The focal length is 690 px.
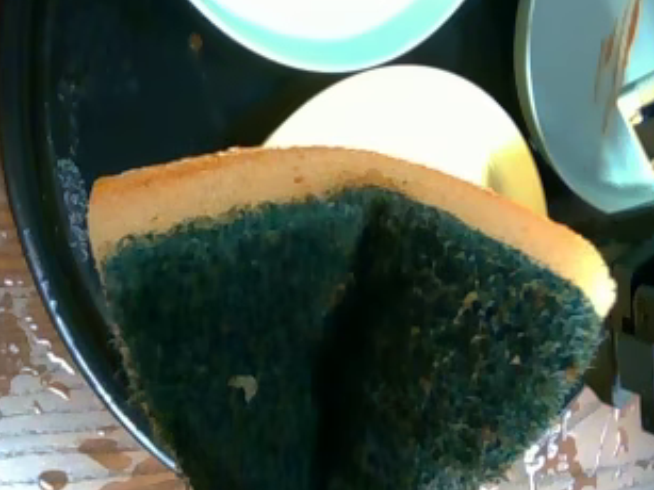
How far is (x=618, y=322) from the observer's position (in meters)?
0.262

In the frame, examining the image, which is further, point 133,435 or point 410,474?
point 133,435

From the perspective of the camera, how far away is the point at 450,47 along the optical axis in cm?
30.0

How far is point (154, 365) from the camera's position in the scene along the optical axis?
66 mm

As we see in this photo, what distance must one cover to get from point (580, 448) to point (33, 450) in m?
0.332

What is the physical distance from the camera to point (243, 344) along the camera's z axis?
0.067m

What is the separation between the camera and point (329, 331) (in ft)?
0.229

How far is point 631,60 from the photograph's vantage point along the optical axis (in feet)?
1.171

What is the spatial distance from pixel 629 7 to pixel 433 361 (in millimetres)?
338

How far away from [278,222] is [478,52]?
26.7 cm

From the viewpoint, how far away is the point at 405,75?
278mm

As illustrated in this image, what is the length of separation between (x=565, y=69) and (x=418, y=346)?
0.990 feet

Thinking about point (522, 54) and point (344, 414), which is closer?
point (344, 414)

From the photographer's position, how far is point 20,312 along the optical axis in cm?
22.0

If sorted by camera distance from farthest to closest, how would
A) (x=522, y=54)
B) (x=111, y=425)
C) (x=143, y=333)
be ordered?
(x=522, y=54) → (x=111, y=425) → (x=143, y=333)

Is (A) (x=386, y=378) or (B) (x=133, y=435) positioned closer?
(A) (x=386, y=378)

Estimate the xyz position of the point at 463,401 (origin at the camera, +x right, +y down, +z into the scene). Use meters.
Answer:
(0.013, 0.015, 0.069)

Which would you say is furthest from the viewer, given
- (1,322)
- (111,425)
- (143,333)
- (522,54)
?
(522,54)

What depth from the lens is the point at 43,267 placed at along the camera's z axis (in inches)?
8.20

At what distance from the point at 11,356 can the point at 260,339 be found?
182mm

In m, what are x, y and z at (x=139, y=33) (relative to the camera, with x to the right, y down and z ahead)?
(-0.061, -0.068, 0.222)

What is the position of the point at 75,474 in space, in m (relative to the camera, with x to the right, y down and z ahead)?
(-0.088, 0.080, 0.240)

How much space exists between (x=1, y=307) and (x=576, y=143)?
274 millimetres
